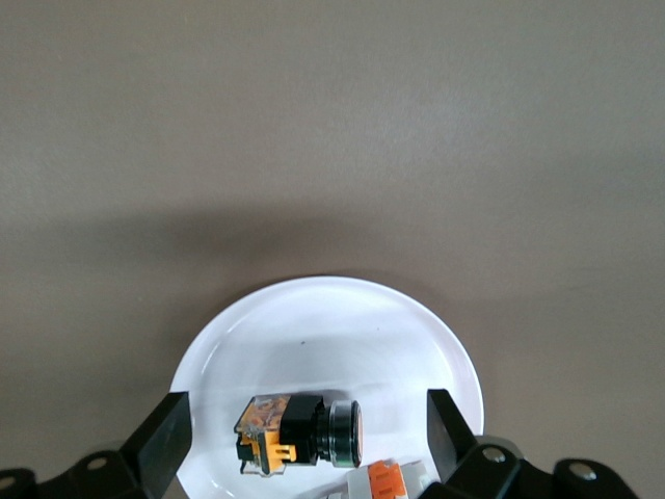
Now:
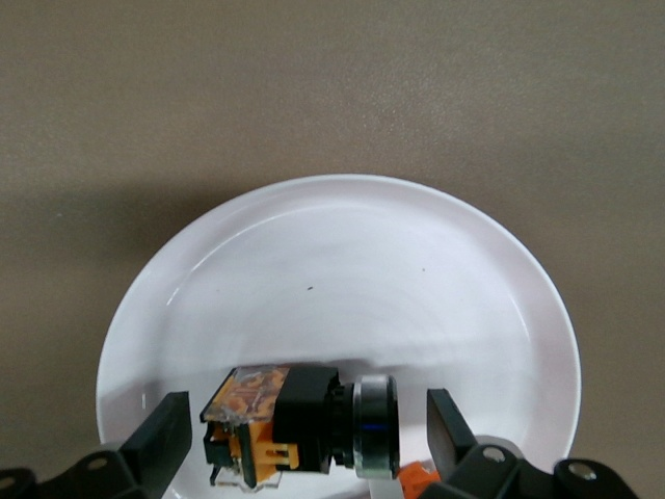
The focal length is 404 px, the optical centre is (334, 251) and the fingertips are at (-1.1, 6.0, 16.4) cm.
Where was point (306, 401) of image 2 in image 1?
[300, 418]
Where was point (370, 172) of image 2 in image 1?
[342, 273]
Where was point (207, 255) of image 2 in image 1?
[237, 322]
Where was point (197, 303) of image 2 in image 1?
[230, 353]
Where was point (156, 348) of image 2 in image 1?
[202, 384]
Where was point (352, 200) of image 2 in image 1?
[331, 288]
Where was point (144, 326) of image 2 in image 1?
[196, 370]
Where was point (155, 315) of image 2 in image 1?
[202, 363]
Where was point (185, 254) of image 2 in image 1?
[223, 323]
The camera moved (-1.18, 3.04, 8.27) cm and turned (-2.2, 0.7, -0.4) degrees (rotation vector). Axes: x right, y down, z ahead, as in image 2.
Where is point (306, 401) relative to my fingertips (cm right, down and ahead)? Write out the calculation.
In image 1: (300, 418)
Lens distortion: small, but the point shifts too little to triangulate reliably
Depth by eye ≈ 13.8 cm
Right of the camera = (x − centre x) × depth / focal length = (306 − 334) × 13.8 / 404 = -1.0 cm
Down from the camera = (y − centre y) × depth / focal length = (401 − 251) × 13.8 / 404 = 5.1 cm
Offset = (right, down, depth) − fingertips = (-1.0, 5.1, 13.8) − (-1.1, 6.0, 16.4) = (0.1, -0.9, -2.6) cm
Would closing now pinch that exact spot? maybe
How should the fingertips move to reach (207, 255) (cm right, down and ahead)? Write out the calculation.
In image 1: (237, 322)
Lens distortion: small
Without the rotation = (237, 322) rotated by (2.2, -0.7, 0.4) degrees = (232, 306)
Disparity in y = 306 − 255 = 51 px
Pixels from centre = 306 − 251 = 55 px
Depth = (focal length × move down − pixels from centre × move ahead) / disparity = (404 × 3.04 − 55 × 8.27) / 51 = (1228.16 − 454.85) / 51 = 773.31 / 51 = 15.2 cm
Right of the camera = (x − centre x) × depth / focal length = (207 − 334) × 15.2 / 404 = -4.8 cm
Down from the camera = (y − centre y) × depth / focal length = (255 − 251) × 15.2 / 404 = 0.2 cm
Offset = (right, down, depth) − fingertips = (-4.8, 0.2, 15.2) − (-1.1, 6.0, 16.4) = (-3.7, -5.8, -1.2) cm
Would closing now pinch that exact spot? no
